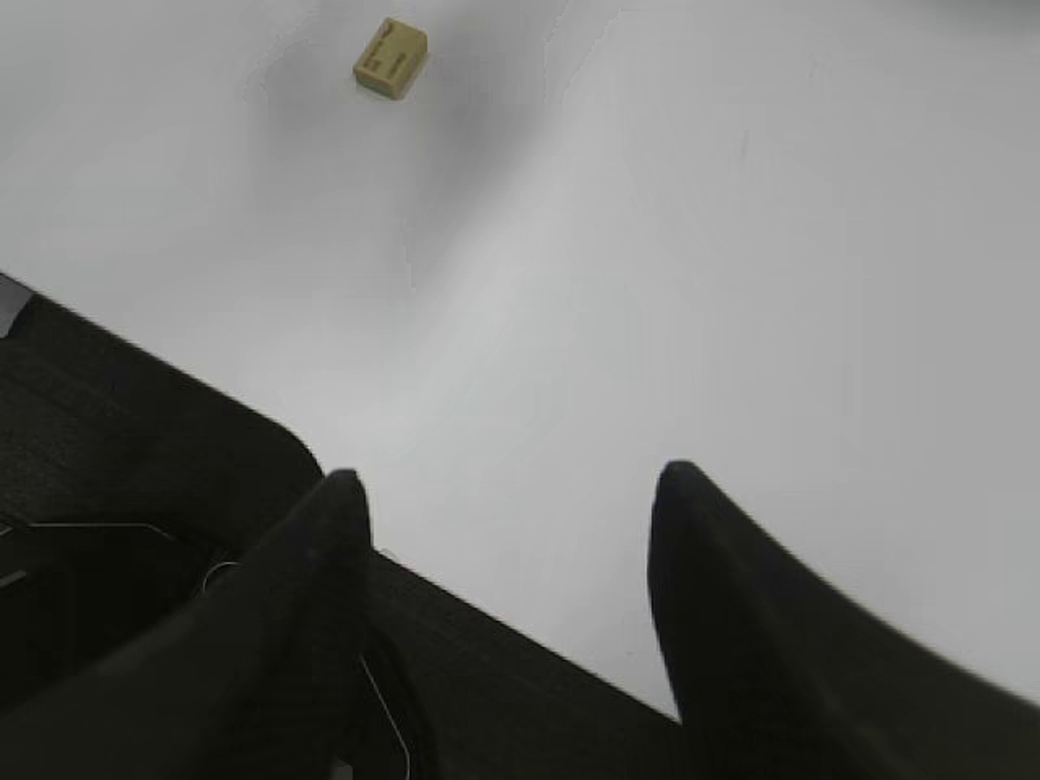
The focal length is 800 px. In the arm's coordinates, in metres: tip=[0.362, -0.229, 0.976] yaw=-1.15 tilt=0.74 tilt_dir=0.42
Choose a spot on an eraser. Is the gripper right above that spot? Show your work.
Eraser: at (395, 52)
Going straight down, the gripper lands at: (507, 584)
Error right in the picture: about -0.048 m
Error up in the picture: about 0.233 m
Picture right, in the arm's axes = (cos(yaw), sin(yaw)) = (cos(-1.15), sin(-1.15)) = (0.408, -0.913)
Picture up, in the arm's axes = (-sin(yaw), cos(yaw)) = (0.913, 0.408)
Move = error right * picture right + error up * picture up = -0.048 * (0.408, -0.913) + 0.233 * (0.913, 0.408) = (0.193, 0.139) m
Goal = tip + move = (0.362, -0.229) + (0.193, 0.139) = (0.555, -0.090) m
Distance to move = sqrt(0.193^2 + 0.139^2) = 0.238 m
Lined up (within 0.02 m)? 0.238 >= 0.02, so no
